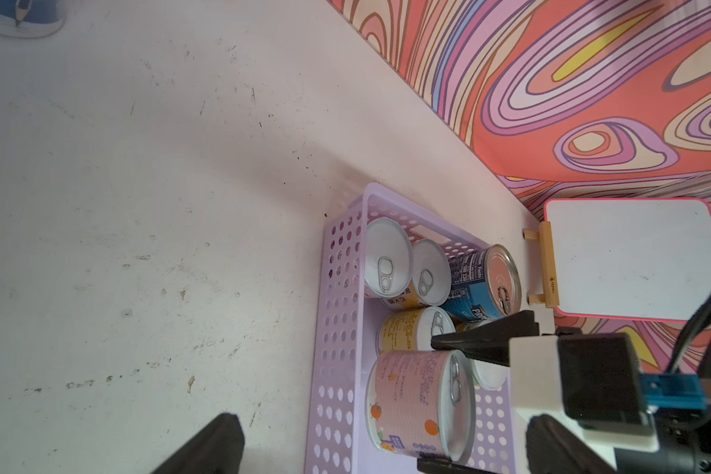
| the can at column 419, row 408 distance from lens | 8.4 inches |
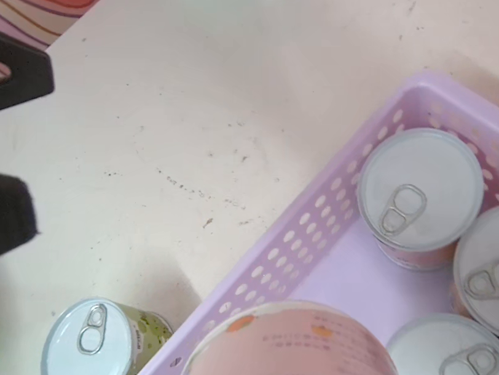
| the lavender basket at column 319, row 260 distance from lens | 12.9 inches |
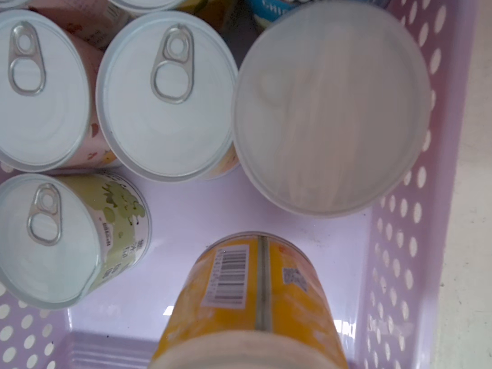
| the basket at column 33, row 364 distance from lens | 8.9 inches |
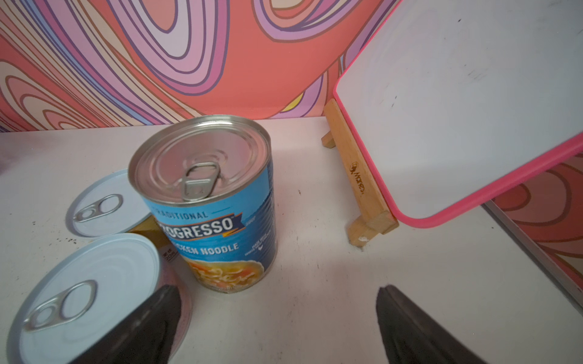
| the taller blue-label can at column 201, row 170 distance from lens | 4.9 inches |
